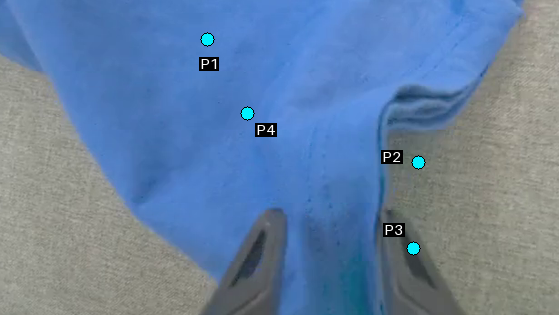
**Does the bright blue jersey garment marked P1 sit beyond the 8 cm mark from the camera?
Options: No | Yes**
Yes

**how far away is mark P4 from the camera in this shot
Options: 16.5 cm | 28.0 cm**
16.5 cm

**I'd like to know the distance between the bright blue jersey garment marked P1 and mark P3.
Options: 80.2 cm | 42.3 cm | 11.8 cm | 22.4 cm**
11.8 cm

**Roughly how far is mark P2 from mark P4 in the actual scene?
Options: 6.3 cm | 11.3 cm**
6.3 cm

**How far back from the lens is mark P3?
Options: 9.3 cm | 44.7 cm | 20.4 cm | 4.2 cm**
9.3 cm

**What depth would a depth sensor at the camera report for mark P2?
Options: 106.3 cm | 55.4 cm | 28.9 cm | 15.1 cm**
15.1 cm

